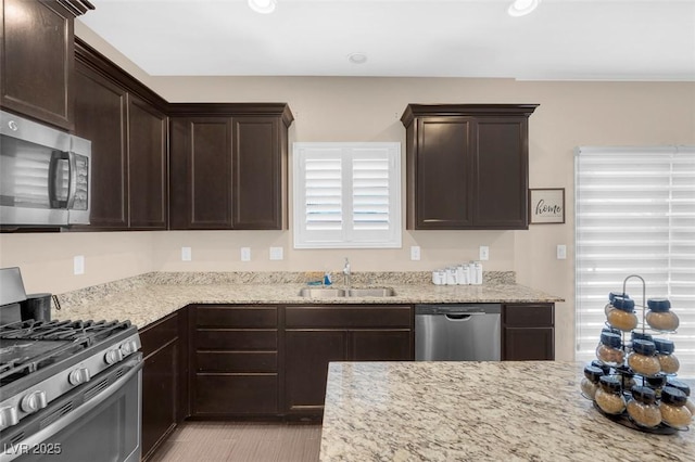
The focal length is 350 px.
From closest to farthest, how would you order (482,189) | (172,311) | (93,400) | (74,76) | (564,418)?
1. (564,418)
2. (93,400)
3. (74,76)
4. (172,311)
5. (482,189)

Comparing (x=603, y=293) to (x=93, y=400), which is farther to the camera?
(x=603, y=293)

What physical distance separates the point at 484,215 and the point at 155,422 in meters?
2.82

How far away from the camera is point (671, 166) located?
10.8ft

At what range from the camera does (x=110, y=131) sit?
221cm

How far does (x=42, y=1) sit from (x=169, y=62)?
157 centimetres

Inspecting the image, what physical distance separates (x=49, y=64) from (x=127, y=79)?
0.79 meters

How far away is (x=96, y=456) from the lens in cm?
147

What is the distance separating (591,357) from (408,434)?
3.29 m

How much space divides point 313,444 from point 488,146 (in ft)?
8.76

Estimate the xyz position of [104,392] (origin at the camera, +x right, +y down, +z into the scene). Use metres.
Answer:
(-1.04, 0.69, 1.50)

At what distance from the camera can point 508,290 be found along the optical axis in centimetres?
297

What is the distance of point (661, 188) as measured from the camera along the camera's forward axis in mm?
3271

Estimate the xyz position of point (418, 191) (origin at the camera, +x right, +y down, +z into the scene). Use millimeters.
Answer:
(602, -336, 2957)

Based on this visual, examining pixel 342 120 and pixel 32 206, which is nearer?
pixel 32 206

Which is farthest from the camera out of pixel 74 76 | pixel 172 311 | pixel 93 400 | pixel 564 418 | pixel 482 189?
pixel 482 189

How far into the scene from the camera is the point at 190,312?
8.56 feet

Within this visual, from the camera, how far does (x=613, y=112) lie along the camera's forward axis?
3334 millimetres

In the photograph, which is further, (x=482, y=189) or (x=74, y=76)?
(x=482, y=189)

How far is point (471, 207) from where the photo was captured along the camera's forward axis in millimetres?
2951

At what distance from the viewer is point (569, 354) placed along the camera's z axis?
10.9 feet

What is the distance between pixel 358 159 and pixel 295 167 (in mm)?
599

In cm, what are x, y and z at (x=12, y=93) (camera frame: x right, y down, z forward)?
(-136, -56, 141)
